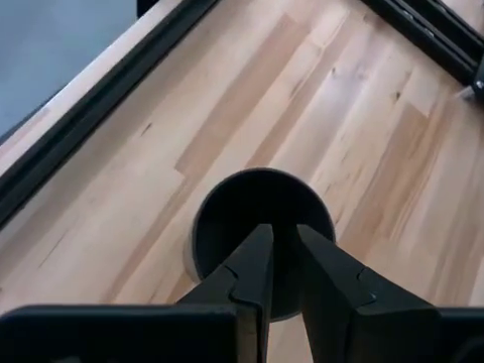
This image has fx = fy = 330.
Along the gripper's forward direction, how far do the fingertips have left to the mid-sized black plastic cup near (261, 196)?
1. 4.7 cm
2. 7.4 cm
2.
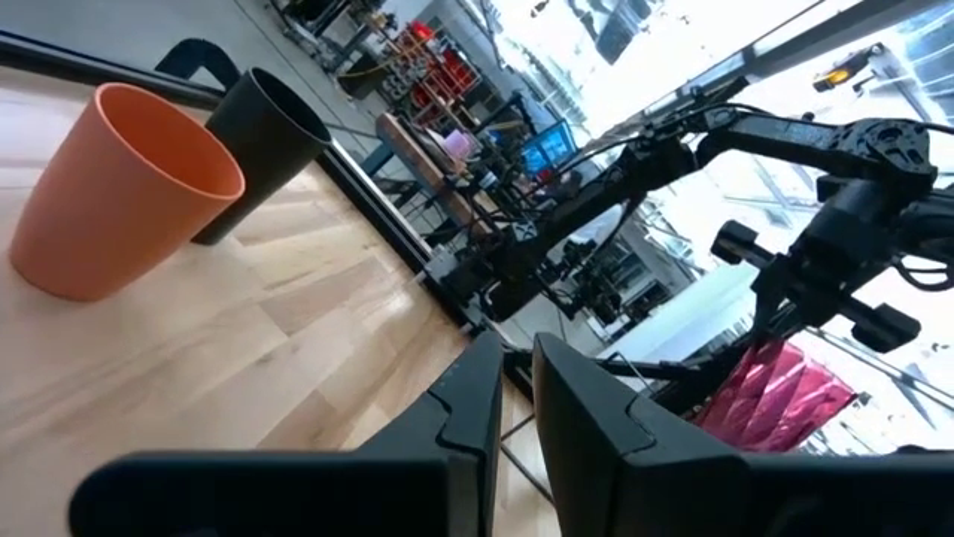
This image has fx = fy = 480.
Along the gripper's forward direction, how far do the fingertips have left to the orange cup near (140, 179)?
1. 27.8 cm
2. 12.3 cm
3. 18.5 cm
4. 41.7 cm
2.
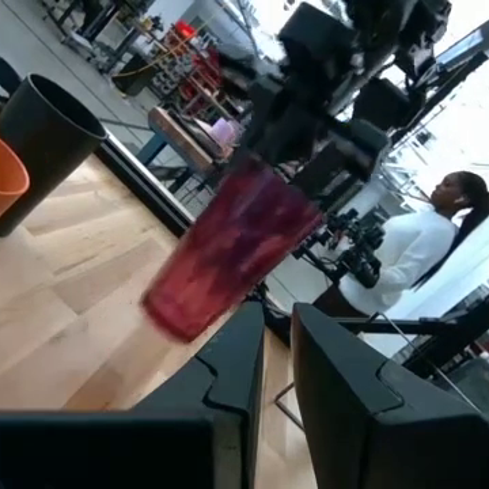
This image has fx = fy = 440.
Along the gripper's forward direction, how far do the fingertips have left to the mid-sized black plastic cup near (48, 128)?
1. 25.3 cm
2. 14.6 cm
1.
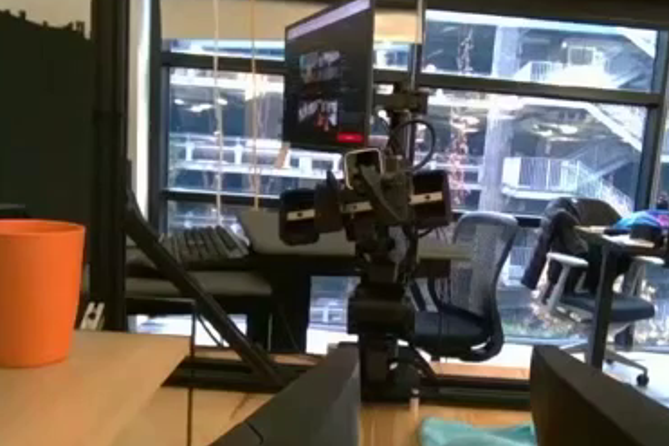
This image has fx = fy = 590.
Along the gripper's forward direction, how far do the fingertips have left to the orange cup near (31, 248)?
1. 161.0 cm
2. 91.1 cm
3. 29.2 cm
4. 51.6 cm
3.
